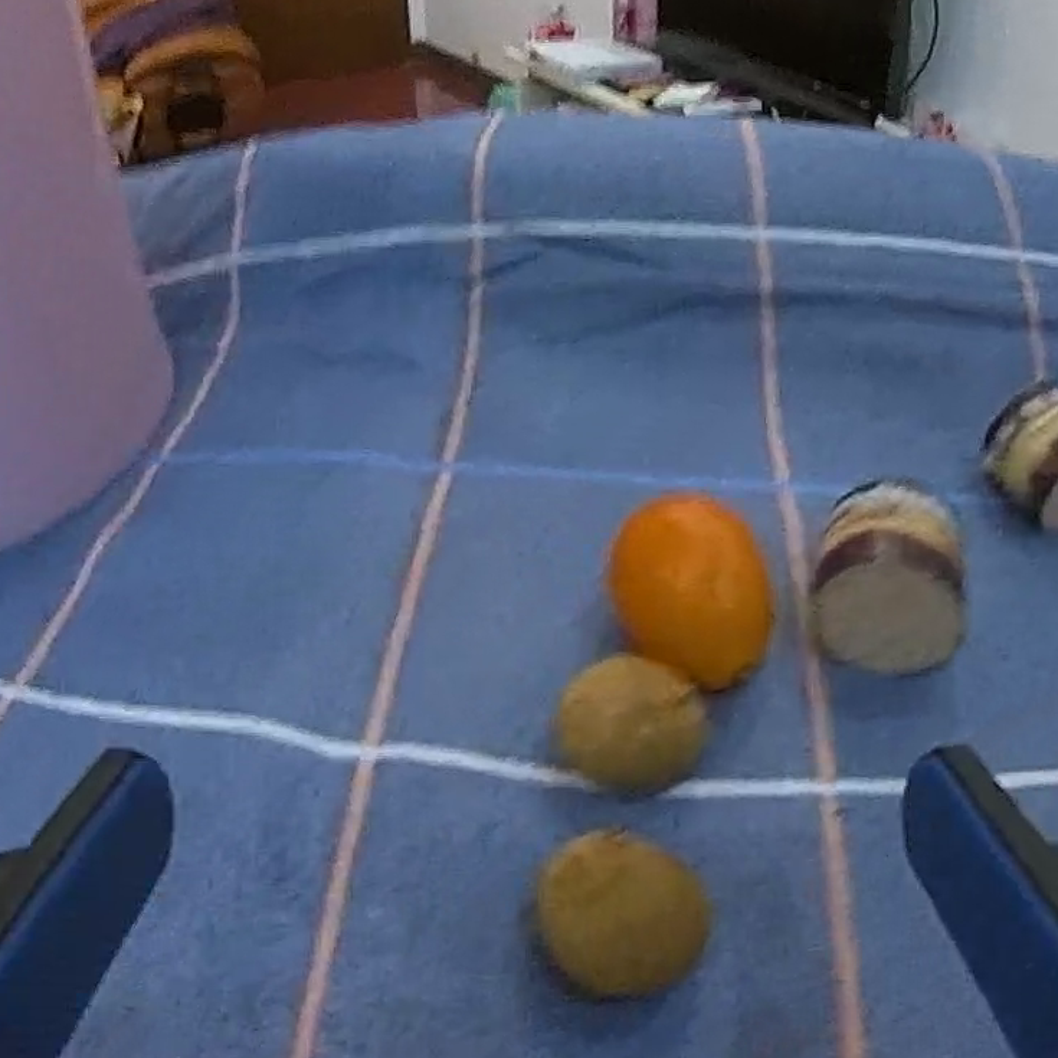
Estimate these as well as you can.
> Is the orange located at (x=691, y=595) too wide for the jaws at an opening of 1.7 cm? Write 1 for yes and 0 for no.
1
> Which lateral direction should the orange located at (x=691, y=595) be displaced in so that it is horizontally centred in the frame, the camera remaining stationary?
left
